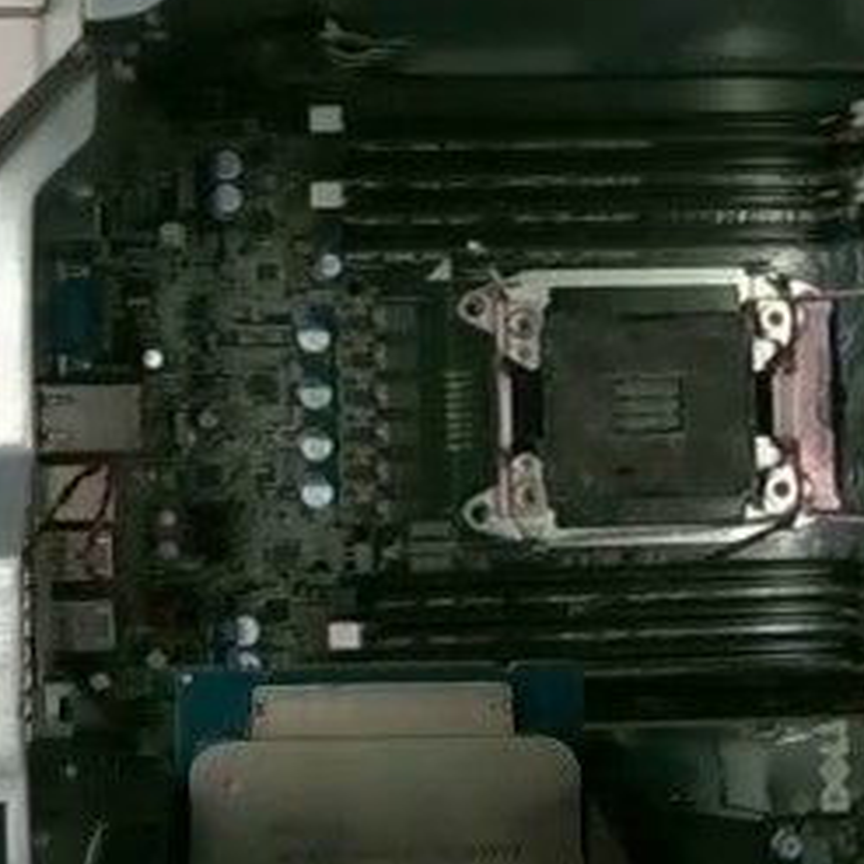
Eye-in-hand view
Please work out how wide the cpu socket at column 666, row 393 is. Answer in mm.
About 90 millimeters
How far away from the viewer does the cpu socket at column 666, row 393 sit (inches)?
About 15.0 inches
